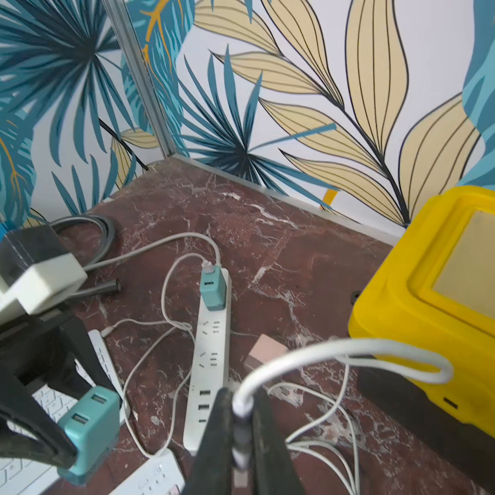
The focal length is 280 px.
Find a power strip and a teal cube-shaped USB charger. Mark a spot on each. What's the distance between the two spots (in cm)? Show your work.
Power strip: pixel (211, 347), depth ≈ 35.4 cm
Teal cube-shaped USB charger: pixel (211, 281), depth ≈ 36.6 cm
Difference in the image plane ≈ 7.8 cm
Depth difference = 36.6 - 35.4 = 1.2 cm
Distance = √(difference in the image plane² + depth difference²) = √(7.8² + 1.2²) = 7.9 cm
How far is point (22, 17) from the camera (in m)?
0.524
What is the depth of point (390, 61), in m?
0.344
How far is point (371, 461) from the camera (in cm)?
27.2
